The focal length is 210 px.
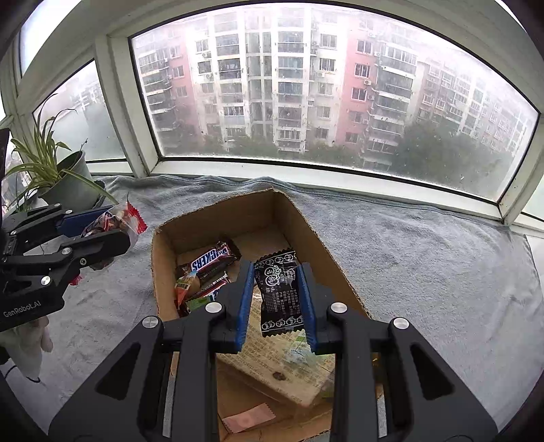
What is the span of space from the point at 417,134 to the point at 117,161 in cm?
66.3

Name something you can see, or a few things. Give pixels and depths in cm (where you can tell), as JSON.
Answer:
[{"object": "small black snack packet", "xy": [279, 292], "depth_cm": 11.0}, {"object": "potted spider plant", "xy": [64, 183]}, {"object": "grey cloth", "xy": [425, 258], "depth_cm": 25.0}, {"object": "large clear-wrapped bread packet", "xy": [285, 367]}, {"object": "box", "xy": [163, 244], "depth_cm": 23.1}]

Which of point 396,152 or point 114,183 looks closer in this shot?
point 396,152

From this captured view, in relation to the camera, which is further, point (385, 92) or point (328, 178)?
point (328, 178)

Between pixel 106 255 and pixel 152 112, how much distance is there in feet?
1.13

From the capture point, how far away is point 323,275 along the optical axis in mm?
210

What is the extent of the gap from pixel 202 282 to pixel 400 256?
0.26 m

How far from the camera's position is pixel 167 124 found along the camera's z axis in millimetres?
343

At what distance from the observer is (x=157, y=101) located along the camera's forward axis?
30.6 centimetres

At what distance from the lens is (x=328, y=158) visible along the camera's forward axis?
0.35 m

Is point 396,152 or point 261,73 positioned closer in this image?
point 261,73

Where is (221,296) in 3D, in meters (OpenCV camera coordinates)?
(-0.023, 0.036, 0.086)

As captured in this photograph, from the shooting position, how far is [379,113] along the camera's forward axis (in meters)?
0.27

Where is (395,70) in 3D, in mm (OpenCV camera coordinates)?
(175, -207, 208)

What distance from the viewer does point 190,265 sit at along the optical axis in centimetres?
23.2

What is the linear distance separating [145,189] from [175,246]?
0.650 feet

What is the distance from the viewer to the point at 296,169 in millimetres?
360

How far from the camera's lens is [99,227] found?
0.11 meters
